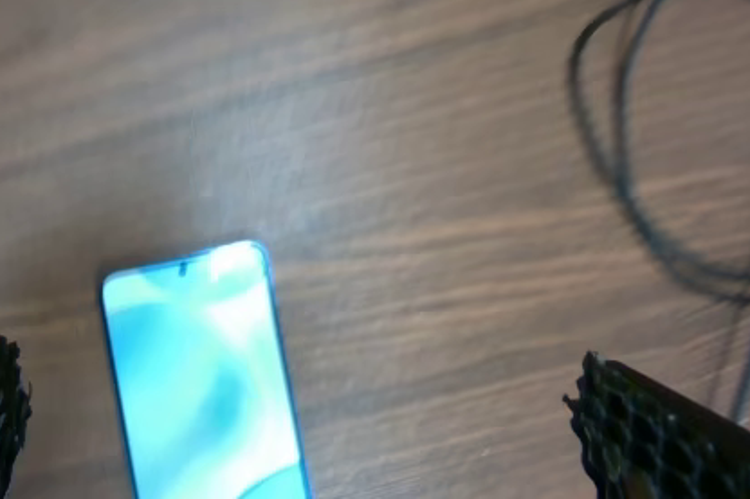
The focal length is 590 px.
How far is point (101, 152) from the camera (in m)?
0.268
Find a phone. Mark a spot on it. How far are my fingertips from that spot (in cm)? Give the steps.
Where the fingertips would meet: pixel (300, 383), depth ≈ 9.5 cm
Phone: pixel (190, 307), depth ≈ 26.5 cm
Ahead = object depth − fingertip depth = 26.5 − 9.5 = 17.0 cm
Right of the fingertips ≈ -5.2 cm
Down from the fingertips ≈ 2.6 cm
Distance = √(ahead² + right² + down²) = √(17.0² + (-5.2)² + 2.6²) = 18.0 cm
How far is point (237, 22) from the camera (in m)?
0.287
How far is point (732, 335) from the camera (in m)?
0.330
